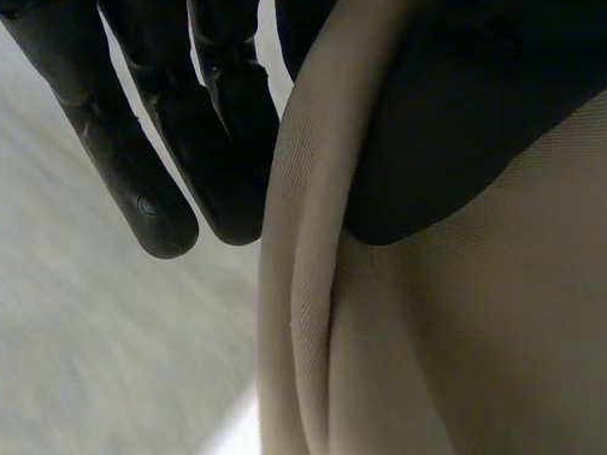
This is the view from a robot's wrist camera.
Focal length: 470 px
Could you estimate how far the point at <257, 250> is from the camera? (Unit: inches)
The point at <257, 250> appears at a camera distance of 25.8 in.
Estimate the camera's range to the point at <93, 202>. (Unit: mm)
From the viewpoint of this photo, the point at <93, 202> is 580 mm away.
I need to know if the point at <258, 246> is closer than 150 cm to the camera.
Yes
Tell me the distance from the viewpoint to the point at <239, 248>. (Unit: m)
The estimated depth of the point at <239, 248> from the camera is 0.647 m.
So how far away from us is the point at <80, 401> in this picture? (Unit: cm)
The point at <80, 401> has a depth from the camera of 54.6 cm.
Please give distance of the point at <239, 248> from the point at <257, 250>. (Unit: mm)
The distance of the point at <239, 248> from the point at <257, 250> is about 26 mm.
